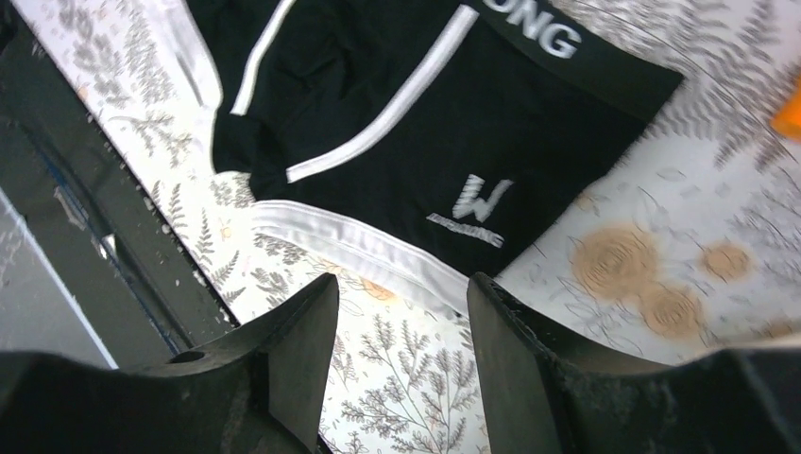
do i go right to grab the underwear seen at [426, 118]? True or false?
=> True.
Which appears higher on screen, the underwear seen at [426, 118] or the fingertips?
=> The underwear seen at [426, 118].
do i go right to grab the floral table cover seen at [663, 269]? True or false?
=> True.
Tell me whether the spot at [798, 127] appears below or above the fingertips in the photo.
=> Above.
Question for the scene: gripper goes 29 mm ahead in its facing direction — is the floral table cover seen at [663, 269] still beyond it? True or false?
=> True.
